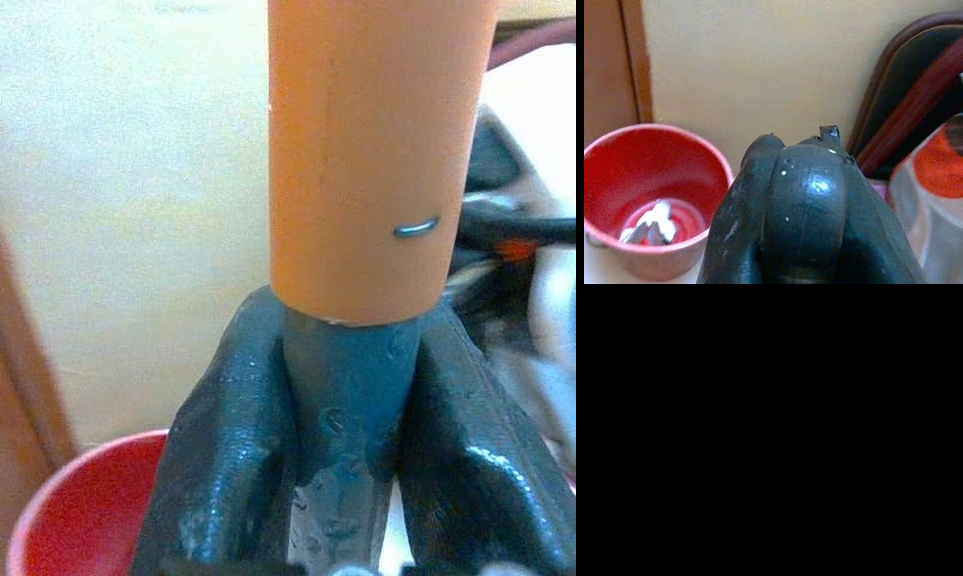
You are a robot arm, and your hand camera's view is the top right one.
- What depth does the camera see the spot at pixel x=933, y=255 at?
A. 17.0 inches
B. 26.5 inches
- A.
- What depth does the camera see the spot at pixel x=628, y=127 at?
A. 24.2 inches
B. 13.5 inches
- A.
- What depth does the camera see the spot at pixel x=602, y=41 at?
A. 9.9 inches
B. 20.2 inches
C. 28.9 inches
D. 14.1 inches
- B.
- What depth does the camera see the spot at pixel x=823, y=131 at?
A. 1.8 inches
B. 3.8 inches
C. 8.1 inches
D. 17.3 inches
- B.
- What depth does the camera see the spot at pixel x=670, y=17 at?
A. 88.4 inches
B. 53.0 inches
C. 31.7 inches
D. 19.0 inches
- D.
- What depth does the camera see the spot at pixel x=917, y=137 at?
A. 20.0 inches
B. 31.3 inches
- A.
